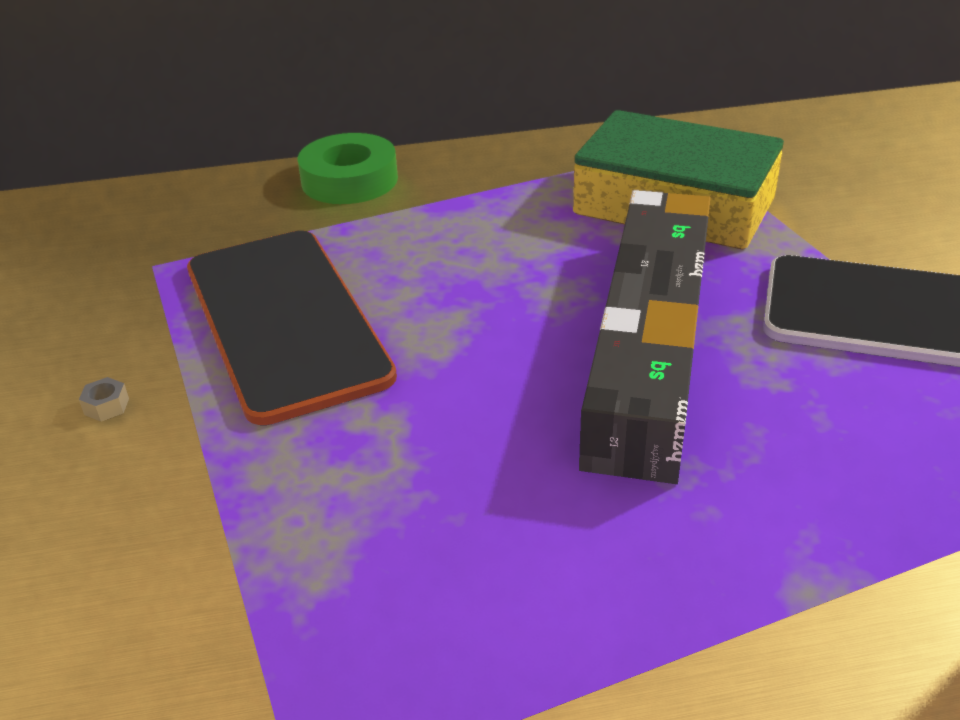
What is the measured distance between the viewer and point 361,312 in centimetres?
54.3

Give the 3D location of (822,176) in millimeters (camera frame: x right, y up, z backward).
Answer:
(224, 120, -660)

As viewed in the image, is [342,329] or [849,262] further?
[849,262]

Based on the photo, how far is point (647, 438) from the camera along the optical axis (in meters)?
0.432

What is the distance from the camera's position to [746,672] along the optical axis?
36.9 centimetres

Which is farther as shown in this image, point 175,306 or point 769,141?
point 769,141

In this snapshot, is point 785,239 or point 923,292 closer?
point 923,292

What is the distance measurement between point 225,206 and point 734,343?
33.7cm

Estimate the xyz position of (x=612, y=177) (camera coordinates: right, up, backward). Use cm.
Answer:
(7.9, 10.9, -60.3)

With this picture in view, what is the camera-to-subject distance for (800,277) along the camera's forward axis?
1.818ft

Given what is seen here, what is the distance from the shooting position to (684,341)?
0.465 m

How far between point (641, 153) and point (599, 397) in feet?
0.738

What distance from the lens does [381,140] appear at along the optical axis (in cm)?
68.1

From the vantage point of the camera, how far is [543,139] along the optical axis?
2.350 ft

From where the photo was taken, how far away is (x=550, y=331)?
53.7cm

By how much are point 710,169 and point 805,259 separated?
2.97 inches

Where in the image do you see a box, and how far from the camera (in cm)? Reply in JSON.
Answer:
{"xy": [646, 342], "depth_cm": 46.5}

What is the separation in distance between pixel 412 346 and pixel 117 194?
0.271m
